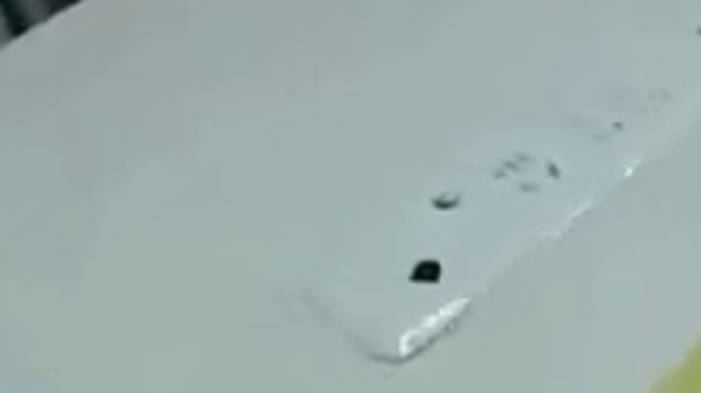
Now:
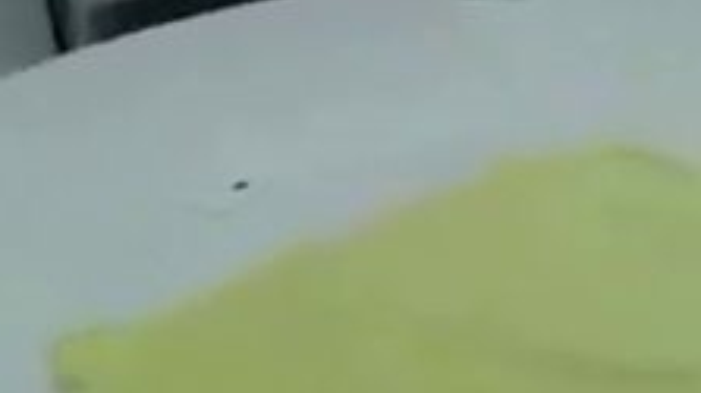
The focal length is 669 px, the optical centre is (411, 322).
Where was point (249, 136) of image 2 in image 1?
[361, 145]
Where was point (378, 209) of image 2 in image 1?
out of view
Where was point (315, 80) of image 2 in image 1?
[410, 19]
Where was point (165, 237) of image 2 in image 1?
out of view
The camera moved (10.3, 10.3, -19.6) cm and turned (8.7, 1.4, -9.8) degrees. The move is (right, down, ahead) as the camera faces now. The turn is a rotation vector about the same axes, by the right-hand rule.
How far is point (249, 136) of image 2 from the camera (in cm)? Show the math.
In image 1: (361, 145)
Lens distortion: too large to triangulate
Estimated depth ≈ 47.7 cm
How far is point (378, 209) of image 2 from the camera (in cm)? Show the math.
In image 1: out of view, so can't triangulate
Estimated depth ≈ 38.0 cm
